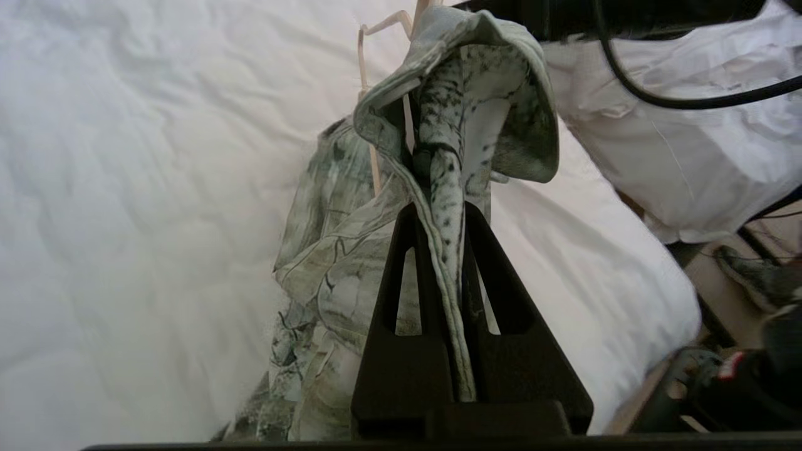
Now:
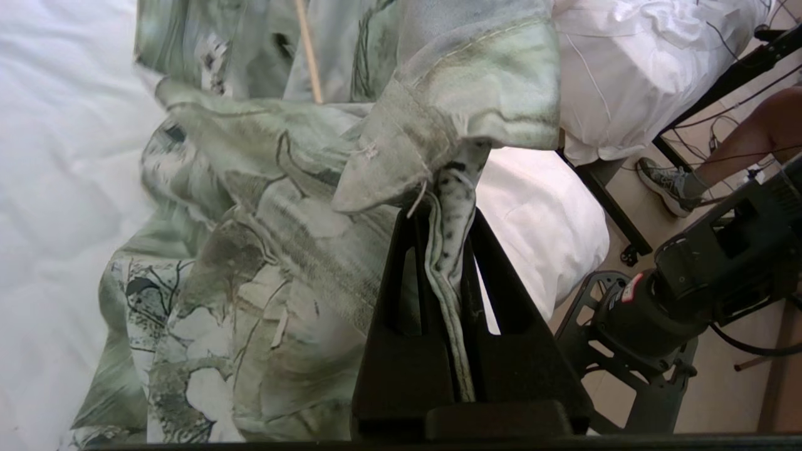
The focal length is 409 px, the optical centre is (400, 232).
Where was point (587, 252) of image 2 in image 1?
[678, 325]
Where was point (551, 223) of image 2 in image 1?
[644, 292]
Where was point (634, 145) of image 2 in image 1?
[719, 230]
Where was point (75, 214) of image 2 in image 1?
[255, 232]
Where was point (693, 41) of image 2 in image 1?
[787, 135]
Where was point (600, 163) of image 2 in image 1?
[679, 245]
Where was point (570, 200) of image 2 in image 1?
[662, 273]
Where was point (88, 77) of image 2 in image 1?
[273, 128]
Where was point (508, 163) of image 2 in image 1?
[603, 230]
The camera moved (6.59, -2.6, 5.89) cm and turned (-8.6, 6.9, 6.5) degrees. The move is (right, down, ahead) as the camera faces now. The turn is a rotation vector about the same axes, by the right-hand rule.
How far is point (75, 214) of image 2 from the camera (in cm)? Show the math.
Same point in image 1: (255, 232)
Lens distortion: small
Without the rotation = (255, 232) rotated by (8.6, -6.9, -6.5) degrees = (193, 189)
Parallax in x = 193 − 75 = 118 px
Pixels from centre = 193 − 400 = -207 px
Depth = (focal length × move right − pixels from centre × move ahead) / parallax = (409 × 6.59 − (-207) × 5.89) / 118 = (2695.31 − (-1219.23)) / 118 = 3914.54 / 118 = 33.2 cm
